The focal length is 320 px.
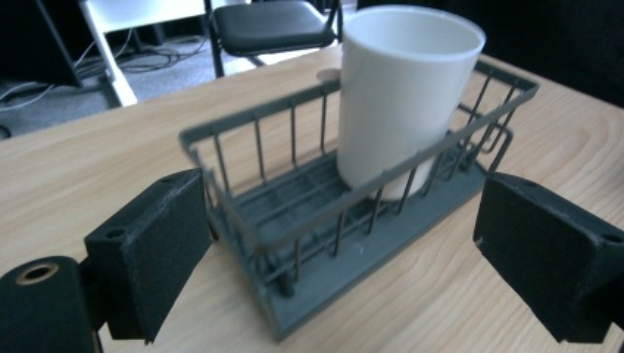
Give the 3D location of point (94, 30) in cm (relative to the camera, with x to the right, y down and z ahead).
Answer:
(-96.6, -65.3, 140.7)

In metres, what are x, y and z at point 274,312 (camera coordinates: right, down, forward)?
(-0.022, 0.081, 0.189)

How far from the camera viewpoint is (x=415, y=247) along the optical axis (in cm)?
25.1

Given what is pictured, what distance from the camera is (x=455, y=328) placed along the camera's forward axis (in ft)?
0.681

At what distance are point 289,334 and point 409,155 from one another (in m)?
0.134

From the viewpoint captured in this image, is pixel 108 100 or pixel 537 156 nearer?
pixel 537 156

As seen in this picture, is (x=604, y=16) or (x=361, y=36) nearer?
(x=361, y=36)

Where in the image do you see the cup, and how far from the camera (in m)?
[401,94], 0.159 m

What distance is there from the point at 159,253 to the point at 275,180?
0.169 metres

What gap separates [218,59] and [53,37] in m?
0.719

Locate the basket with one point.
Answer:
[353,214]

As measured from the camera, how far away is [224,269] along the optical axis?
0.764 feet

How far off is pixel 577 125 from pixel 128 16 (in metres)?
1.767

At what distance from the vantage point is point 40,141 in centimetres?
33.0

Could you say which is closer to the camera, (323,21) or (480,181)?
(480,181)

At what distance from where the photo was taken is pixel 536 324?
0.210 m

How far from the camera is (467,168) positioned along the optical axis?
285 millimetres

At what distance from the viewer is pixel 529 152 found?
338 millimetres

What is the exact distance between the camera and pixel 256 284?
0.192 meters
